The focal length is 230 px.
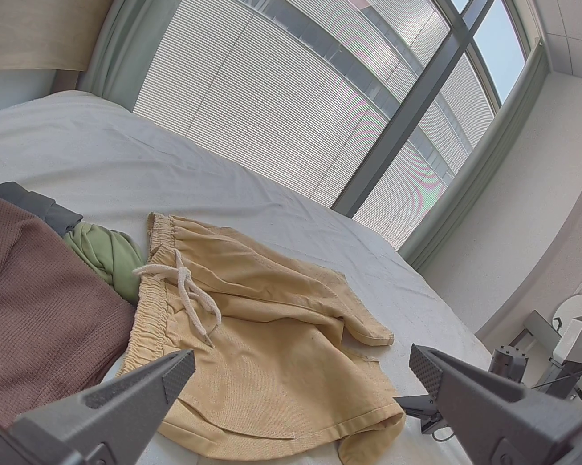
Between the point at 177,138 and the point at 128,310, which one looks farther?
the point at 177,138

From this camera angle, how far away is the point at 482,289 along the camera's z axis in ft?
4.934

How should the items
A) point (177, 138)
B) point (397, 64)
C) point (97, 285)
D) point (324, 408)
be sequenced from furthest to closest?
point (397, 64) → point (177, 138) → point (324, 408) → point (97, 285)

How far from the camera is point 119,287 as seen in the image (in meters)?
0.194

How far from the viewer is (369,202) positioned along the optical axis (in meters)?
1.546

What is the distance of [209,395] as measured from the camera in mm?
175

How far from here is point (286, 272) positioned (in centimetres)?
32.2

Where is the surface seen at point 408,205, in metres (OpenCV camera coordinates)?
(0.923, -0.214, 1.691)

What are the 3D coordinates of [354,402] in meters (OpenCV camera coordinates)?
(0.070, 0.191, 0.215)

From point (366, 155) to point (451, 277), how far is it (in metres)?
1.314

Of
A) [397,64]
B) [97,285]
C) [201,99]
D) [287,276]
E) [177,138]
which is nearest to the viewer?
[97,285]

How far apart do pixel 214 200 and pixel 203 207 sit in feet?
0.244

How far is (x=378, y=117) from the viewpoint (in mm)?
1349

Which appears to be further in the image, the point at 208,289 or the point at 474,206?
the point at 474,206

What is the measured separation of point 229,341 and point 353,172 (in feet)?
4.788

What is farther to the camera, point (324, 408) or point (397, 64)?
point (397, 64)

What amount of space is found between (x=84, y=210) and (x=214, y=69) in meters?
0.992

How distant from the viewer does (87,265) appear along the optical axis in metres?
0.176

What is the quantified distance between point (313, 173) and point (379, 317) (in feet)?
3.491

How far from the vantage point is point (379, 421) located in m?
0.188

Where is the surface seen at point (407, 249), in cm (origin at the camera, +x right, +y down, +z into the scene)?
(96.5, 14.2, 177.6)

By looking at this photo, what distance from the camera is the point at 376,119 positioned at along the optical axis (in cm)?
135.2

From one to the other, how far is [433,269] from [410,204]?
0.694 meters
